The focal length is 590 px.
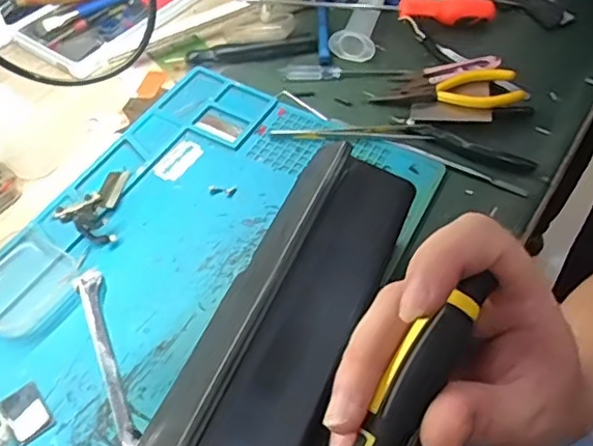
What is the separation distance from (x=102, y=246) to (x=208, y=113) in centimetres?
15.0

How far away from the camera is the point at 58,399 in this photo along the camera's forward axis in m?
0.367

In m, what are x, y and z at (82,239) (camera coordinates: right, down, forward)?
(-0.153, 0.011, 0.433)

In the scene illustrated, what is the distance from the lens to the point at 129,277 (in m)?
0.418

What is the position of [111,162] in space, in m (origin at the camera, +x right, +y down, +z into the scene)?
(-0.147, -0.049, 0.476)

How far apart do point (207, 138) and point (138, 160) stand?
5.9 centimetres

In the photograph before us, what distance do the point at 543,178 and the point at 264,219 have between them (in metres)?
0.223

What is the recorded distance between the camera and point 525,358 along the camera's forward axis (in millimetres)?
221

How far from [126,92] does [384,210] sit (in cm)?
28.8

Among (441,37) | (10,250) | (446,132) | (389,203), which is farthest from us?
(441,37)

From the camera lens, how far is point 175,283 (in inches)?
16.32

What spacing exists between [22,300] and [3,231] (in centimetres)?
7.5

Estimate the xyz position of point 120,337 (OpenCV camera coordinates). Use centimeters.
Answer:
(-11.3, 7.3, 39.1)

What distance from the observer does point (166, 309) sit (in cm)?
40.3

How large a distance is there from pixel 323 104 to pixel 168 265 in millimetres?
201

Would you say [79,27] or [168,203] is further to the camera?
[79,27]

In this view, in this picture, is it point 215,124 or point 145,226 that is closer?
point 145,226

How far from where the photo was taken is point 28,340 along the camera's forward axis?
15.24 inches

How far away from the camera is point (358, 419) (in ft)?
0.656

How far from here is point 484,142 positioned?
0.476 metres

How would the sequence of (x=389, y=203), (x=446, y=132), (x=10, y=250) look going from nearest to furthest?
(x=389, y=203) < (x=10, y=250) < (x=446, y=132)

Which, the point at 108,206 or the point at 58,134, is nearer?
the point at 108,206

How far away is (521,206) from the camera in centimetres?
44.8
